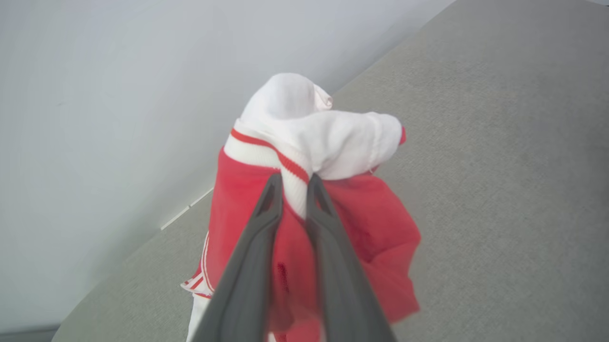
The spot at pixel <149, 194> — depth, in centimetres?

49.6cm

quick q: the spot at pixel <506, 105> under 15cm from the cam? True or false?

False

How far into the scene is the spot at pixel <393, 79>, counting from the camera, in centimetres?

39.0cm

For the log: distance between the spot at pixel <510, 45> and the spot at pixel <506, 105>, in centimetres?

15.2cm

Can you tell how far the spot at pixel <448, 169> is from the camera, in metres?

0.284m

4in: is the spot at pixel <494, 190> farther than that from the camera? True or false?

True

